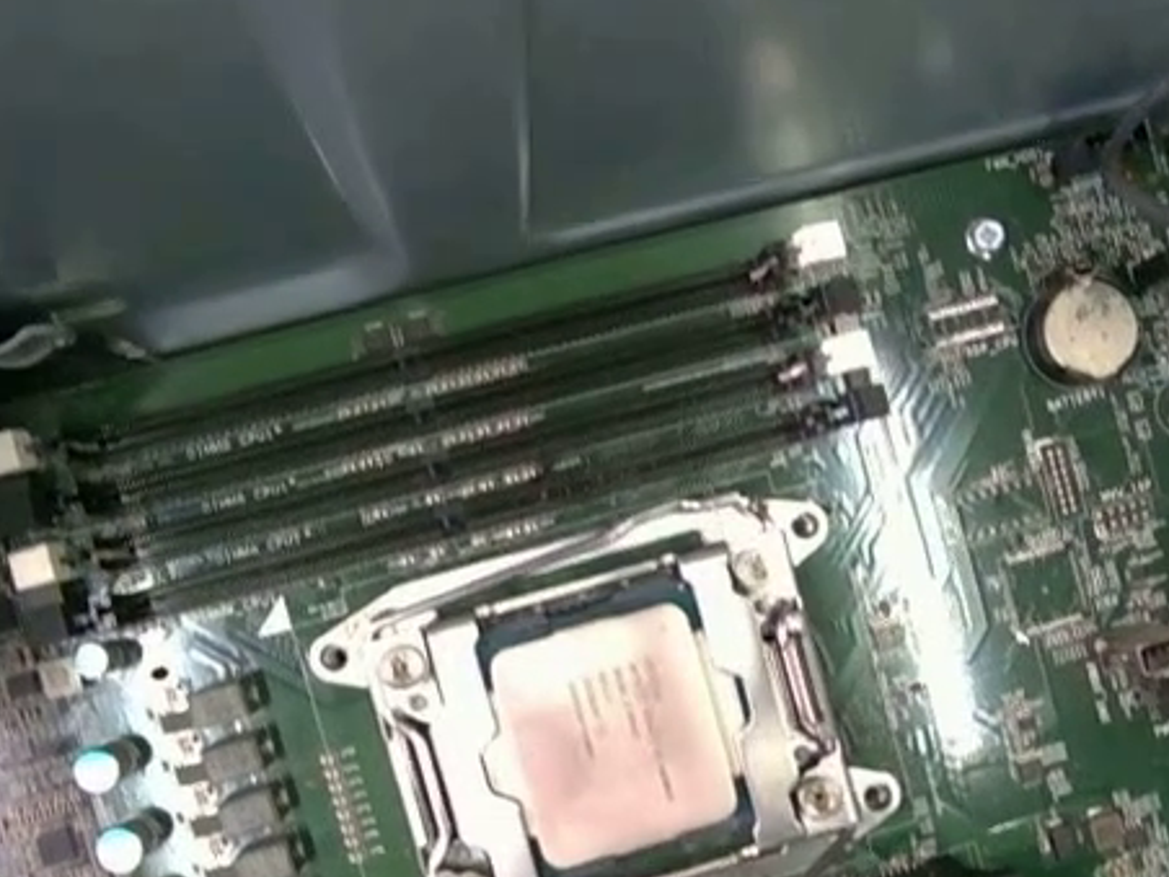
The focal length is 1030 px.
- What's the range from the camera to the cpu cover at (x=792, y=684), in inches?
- It's about 7.8 inches away.
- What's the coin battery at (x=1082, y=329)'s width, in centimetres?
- It's about 2.3 centimetres across.
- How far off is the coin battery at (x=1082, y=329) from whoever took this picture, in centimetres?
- It's 20.3 centimetres away.
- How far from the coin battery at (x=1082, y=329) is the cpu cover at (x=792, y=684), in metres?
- They're about 0.091 metres apart.
